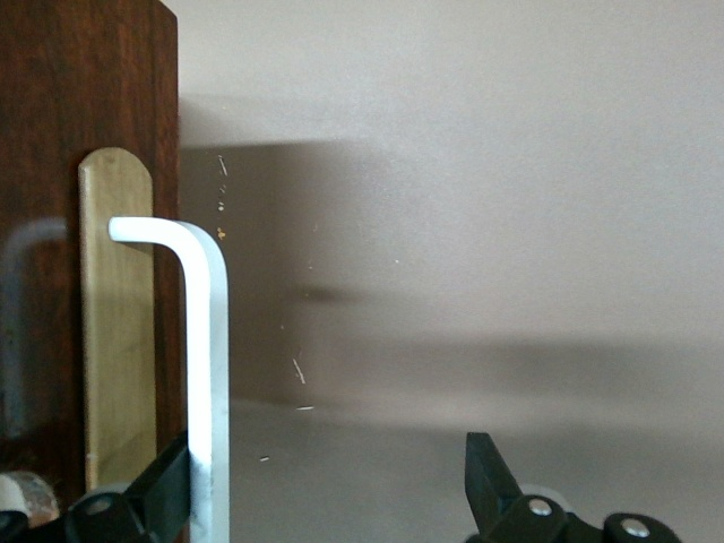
Q1. The point at <658, 186> — depth? A rough figure will do. Answer in a sentence.
A1. The point at <658, 186> is at a depth of 23 centimetres.

Q2. The point at <517, 477> — depth? A rough figure will do. Answer in a sentence.
A2. The point at <517, 477> is at a depth of 26 centimetres.

Q3. The point at <342, 308> — depth? A rough figure will do. Answer in a sentence.
A3. The point at <342, 308> is at a depth of 27 centimetres.

Q4. The point at <348, 396> — depth? A rough figure will do. Answer in a sentence.
A4. The point at <348, 396> is at a depth of 28 centimetres.

Q5. The point at <146, 422> — depth? A rough figure will do. Answer in a sentence.
A5. The point at <146, 422> is at a depth of 15 centimetres.

Q6. The point at <389, 304> — depth? A rough figure will do. Answer in a sentence.
A6. The point at <389, 304> is at a depth of 27 centimetres.

